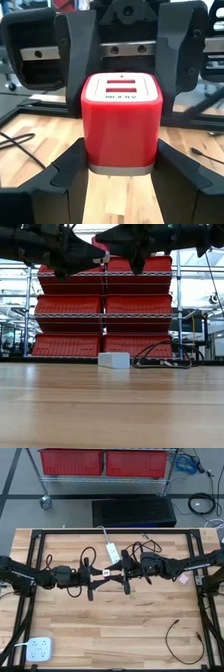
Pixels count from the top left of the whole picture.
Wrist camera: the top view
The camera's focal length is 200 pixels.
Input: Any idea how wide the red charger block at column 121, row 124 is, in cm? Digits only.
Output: 3.0
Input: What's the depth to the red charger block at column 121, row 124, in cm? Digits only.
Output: 7.7
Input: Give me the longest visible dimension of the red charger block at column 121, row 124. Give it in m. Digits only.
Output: 0.047
